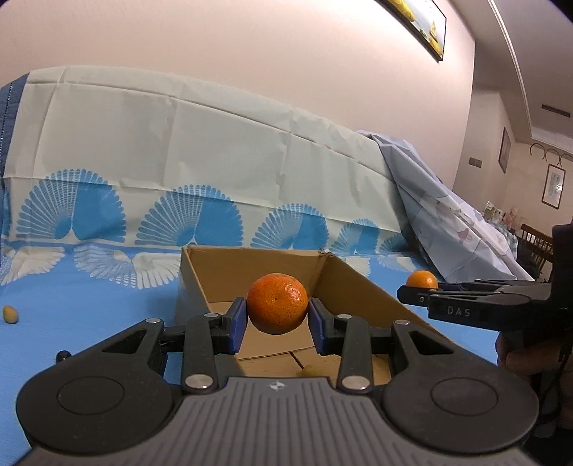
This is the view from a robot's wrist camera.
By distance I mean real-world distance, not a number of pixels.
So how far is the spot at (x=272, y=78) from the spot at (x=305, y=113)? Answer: Roughly 18.7 centimetres.
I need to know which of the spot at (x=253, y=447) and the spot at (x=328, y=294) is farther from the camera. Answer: The spot at (x=328, y=294).
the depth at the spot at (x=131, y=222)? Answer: Roughly 52.9 centimetres.
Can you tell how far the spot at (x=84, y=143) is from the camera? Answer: Roughly 43.3 centimetres.
